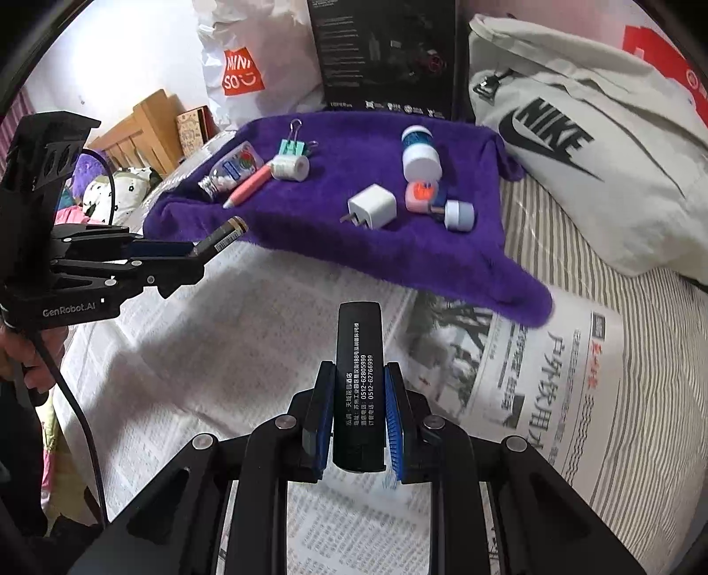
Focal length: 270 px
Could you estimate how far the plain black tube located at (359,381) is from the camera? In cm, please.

11.0 cm

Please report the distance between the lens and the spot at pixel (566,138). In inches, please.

6.5 in

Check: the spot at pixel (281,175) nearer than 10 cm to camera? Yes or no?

no

